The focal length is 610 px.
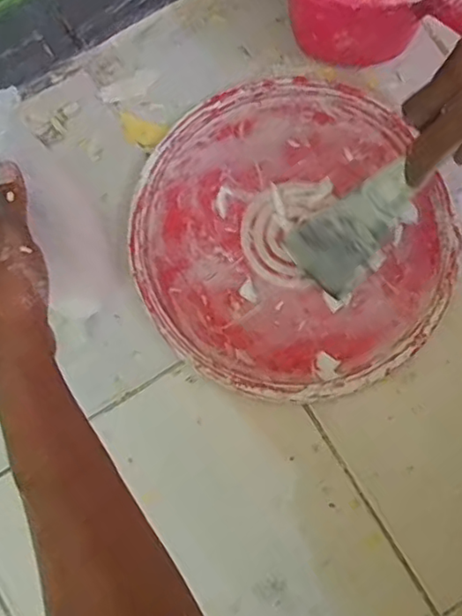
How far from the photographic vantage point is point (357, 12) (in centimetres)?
46.2

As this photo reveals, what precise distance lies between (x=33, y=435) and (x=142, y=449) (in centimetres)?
22.5

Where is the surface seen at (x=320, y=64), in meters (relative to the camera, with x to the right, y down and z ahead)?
(0.088, -0.236, 0.577)

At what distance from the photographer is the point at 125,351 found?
0.553 m

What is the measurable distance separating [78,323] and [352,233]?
0.243 meters

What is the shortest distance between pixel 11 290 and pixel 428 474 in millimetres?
369

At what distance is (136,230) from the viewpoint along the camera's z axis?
54.8 centimetres

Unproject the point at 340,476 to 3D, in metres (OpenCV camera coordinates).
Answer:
(0.097, 0.146, 0.522)

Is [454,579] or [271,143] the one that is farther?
[271,143]

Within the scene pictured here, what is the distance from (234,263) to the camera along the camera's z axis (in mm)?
547

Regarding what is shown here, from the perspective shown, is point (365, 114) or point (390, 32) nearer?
point (390, 32)

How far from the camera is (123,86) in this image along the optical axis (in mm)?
590

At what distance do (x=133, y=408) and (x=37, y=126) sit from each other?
0.282 meters

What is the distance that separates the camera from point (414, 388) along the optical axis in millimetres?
531

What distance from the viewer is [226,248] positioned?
550 mm

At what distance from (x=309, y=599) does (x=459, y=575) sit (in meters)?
0.130

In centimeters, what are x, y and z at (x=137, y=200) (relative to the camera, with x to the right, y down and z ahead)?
(-8.2, -9.7, 55.2)

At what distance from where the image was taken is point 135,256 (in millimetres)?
542

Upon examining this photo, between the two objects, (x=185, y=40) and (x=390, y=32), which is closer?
(x=390, y=32)

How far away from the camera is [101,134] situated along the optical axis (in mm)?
588

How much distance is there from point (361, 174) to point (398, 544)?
0.329 metres
